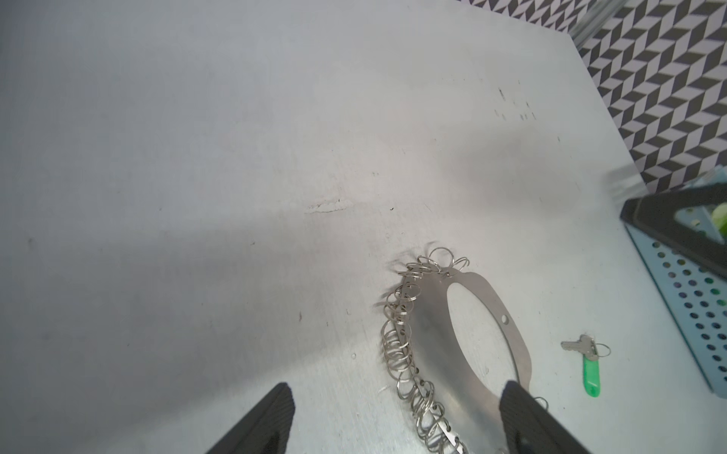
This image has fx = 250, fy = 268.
With respect to the fingers, the green-tagged key seen at (584, 345) is located on the right.
Depth-wise, along the approach, the green-tagged key seen at (584, 345) lies in front of the fingers by 14.5 centimetres.
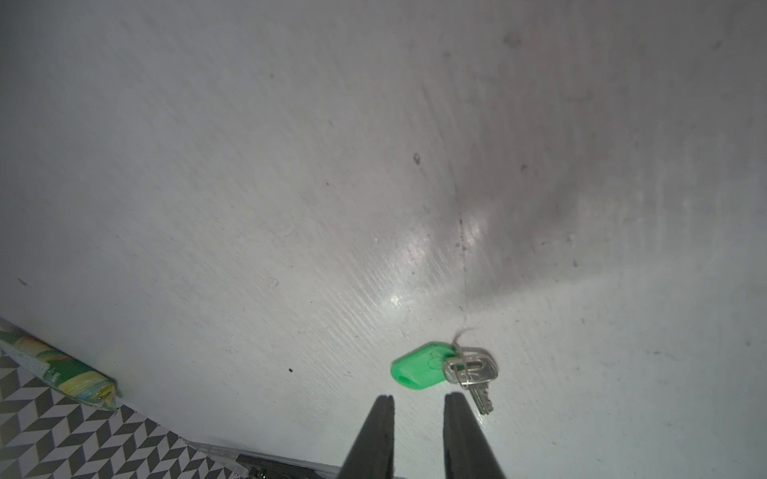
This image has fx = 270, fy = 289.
Depth-wise, along the approach, the green key tag lies in front of the fingers by 3.6 centimetres.
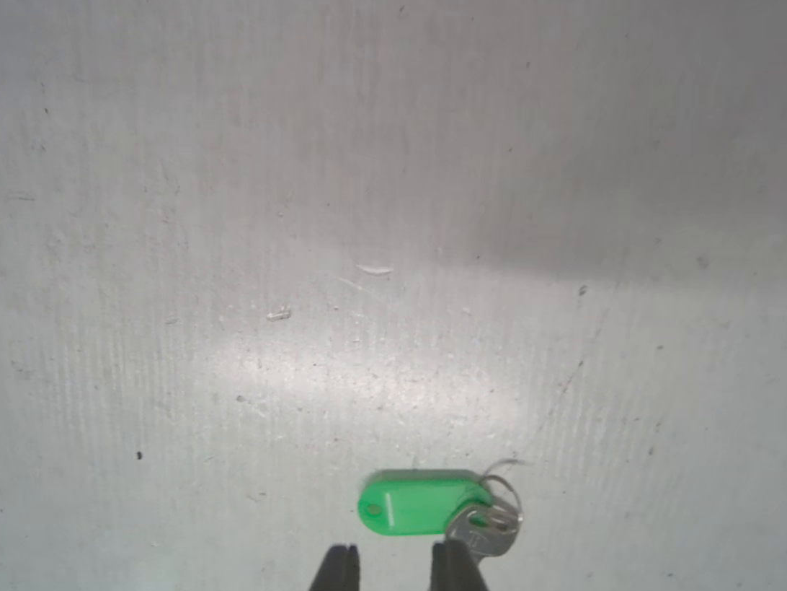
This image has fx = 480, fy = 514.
Depth-wise, along the approach, the green key tag lies in front of the fingers by 5.6 centimetres.
